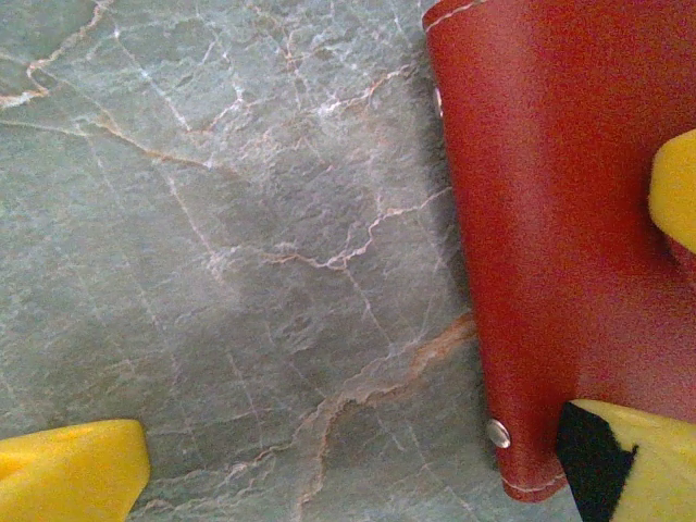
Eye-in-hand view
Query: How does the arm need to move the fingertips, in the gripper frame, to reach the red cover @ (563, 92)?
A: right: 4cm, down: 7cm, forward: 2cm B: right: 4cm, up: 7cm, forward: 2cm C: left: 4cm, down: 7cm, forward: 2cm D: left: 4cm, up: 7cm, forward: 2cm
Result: B
